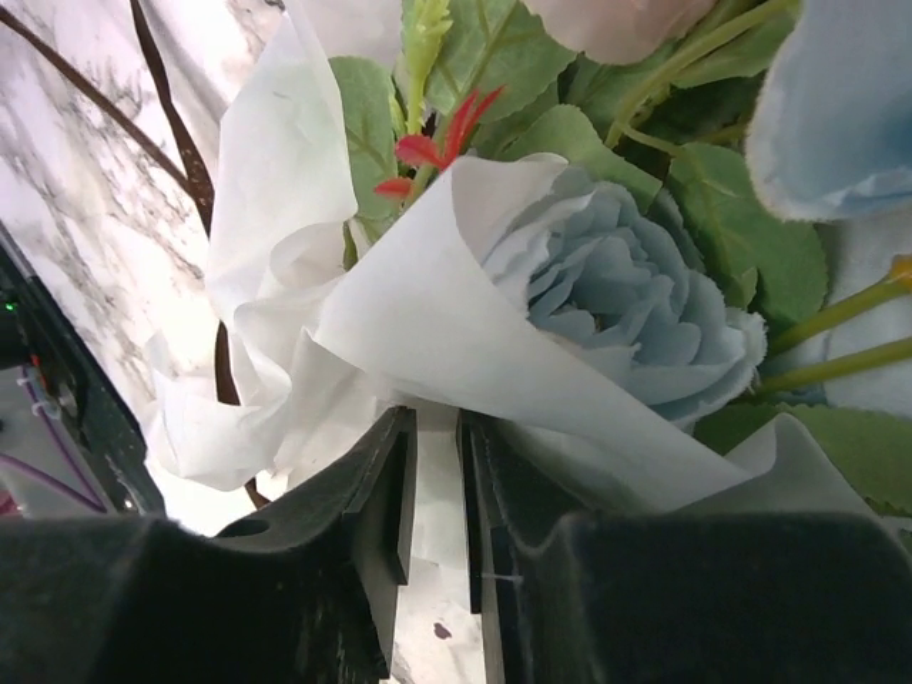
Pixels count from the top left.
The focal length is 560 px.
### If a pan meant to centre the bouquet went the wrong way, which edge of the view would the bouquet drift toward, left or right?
right

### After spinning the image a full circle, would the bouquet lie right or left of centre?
right

